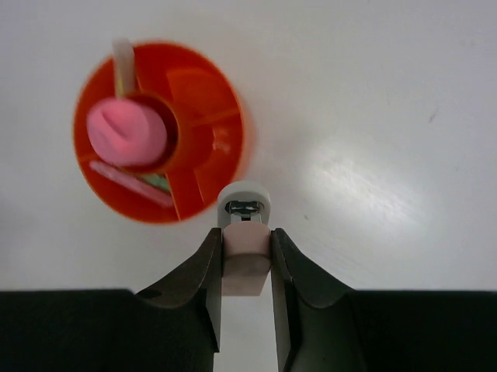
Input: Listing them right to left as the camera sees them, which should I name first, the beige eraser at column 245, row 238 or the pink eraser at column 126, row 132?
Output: The beige eraser
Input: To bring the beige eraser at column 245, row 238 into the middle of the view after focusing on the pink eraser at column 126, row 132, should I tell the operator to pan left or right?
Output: Right
